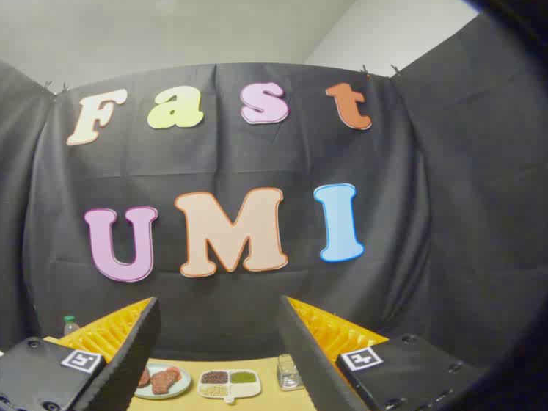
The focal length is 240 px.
the surface at x=384, y=100 depth value = 88 cm
nearest to cam (the plate near x=181, y=385|the surface at x=157, y=122) = the plate near x=181, y=385
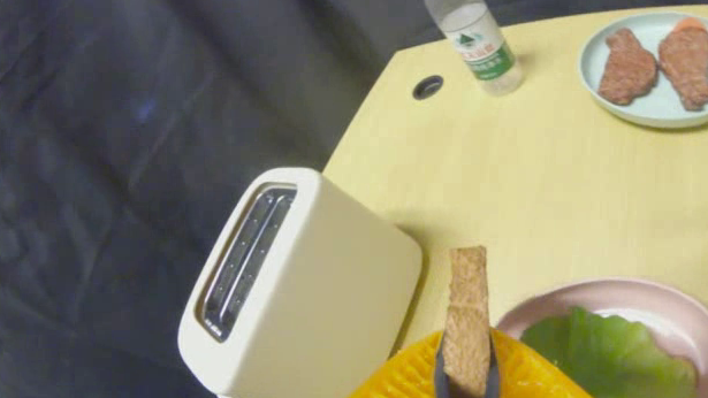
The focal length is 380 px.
the leafy greens near x=617, y=358 depth value = 19 cm
nearest to cam (the orange ribbed dish near x=417, y=397|the cream toaster near x=301, y=289) = the orange ribbed dish
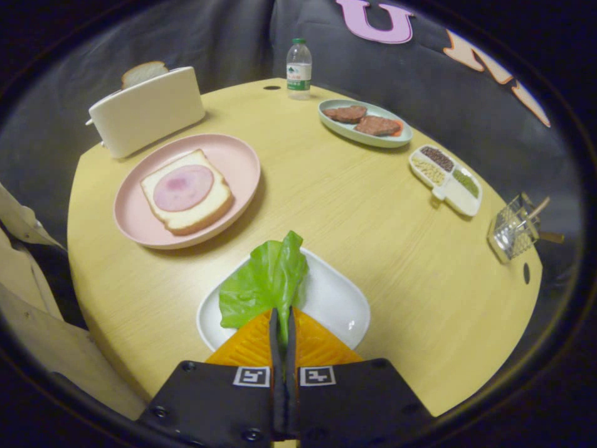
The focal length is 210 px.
the pale green dish near x=332, y=121 depth value = 32 cm
nearest to cam (the bread slice near x=205, y=216|the surface at x=279, y=113) = the bread slice near x=205, y=216
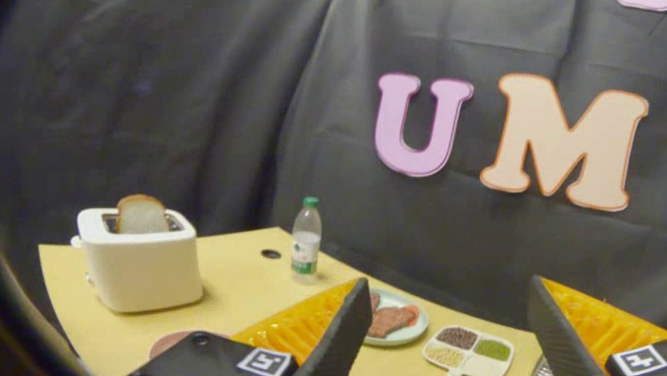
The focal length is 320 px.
the surface at x=315, y=171 depth value = 106 cm
nearest to cam (the surface at x=590, y=130|the surface at x=398, y=62) = the surface at x=590, y=130
